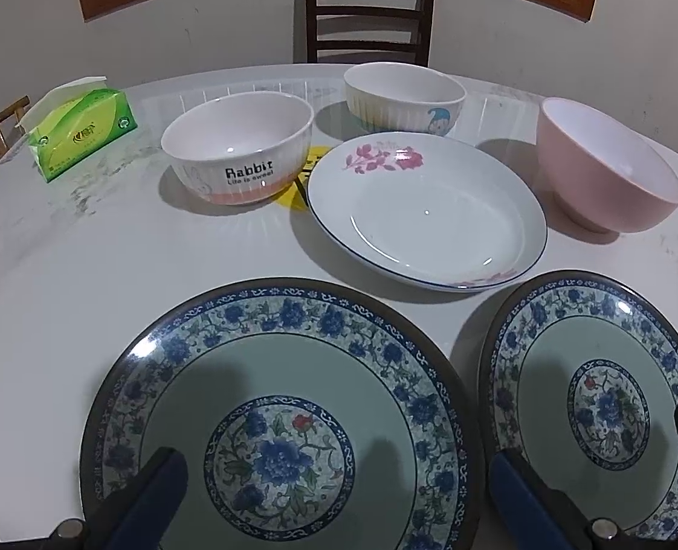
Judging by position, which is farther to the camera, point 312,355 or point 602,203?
point 602,203

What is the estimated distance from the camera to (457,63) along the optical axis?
0.977m

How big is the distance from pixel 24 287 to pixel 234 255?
0.205 metres

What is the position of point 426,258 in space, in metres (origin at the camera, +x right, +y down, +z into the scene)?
(0.059, -0.012, 0.249)

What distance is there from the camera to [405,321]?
0.190 meters

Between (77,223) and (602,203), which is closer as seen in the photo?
(602,203)

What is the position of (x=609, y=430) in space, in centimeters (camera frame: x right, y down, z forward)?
(16.4, 8.5, 16.4)

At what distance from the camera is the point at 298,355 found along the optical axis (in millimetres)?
194

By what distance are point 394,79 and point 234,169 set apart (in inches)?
8.96

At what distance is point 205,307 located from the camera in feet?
0.651

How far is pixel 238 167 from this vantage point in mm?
230

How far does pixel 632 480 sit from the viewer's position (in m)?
0.142

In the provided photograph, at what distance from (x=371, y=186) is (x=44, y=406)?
0.291 metres

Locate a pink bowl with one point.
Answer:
(607, 165)

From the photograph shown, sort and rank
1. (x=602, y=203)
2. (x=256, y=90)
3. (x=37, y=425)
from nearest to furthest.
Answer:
(x=37, y=425)
(x=602, y=203)
(x=256, y=90)

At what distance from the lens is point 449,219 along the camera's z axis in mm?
278

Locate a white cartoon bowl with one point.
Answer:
(405, 98)

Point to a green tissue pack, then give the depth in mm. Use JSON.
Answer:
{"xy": [81, 131], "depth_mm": 345}

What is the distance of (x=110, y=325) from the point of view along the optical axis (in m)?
0.214

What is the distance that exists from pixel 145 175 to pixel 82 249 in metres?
0.103
